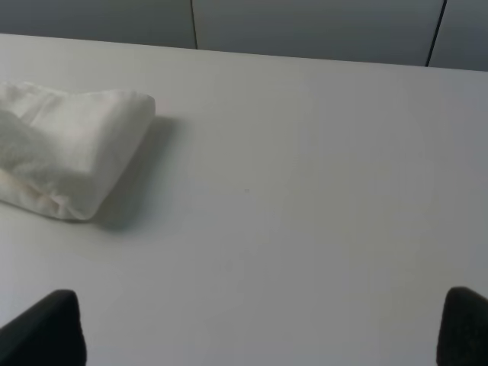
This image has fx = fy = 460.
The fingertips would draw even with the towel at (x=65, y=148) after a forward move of 35.0 centimeters.
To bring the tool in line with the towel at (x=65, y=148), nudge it left.
